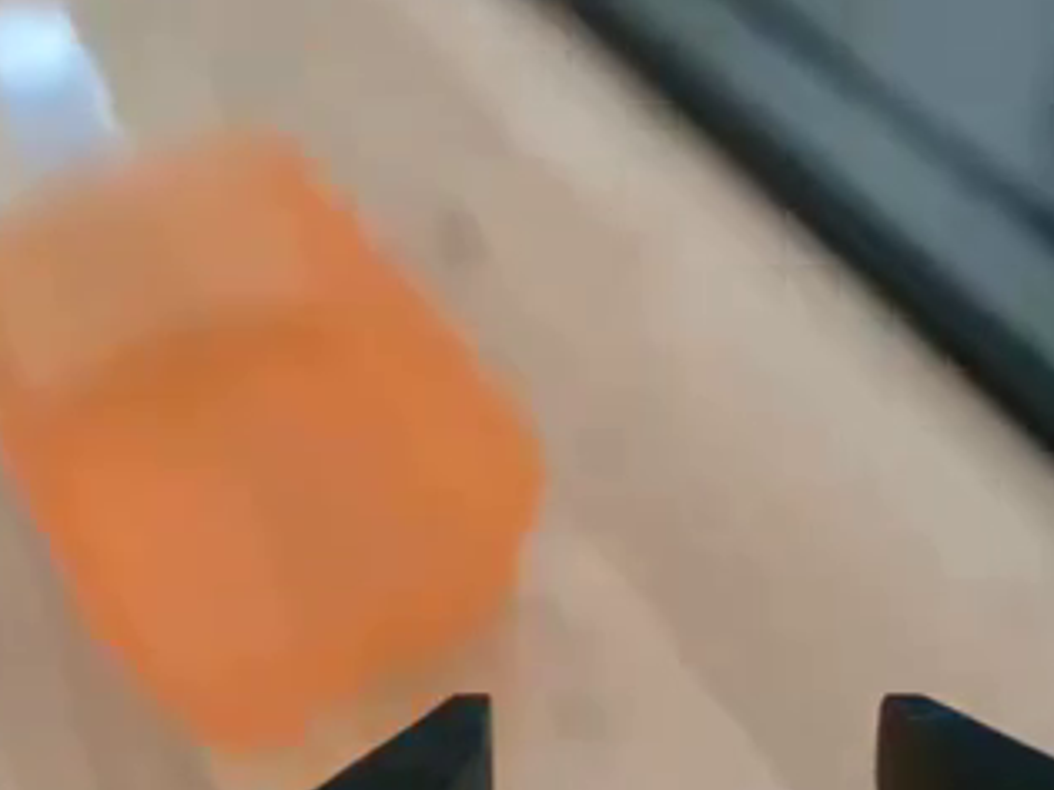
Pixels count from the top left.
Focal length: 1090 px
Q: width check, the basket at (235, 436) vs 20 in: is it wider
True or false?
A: false
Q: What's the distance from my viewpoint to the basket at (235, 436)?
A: 38.1 cm
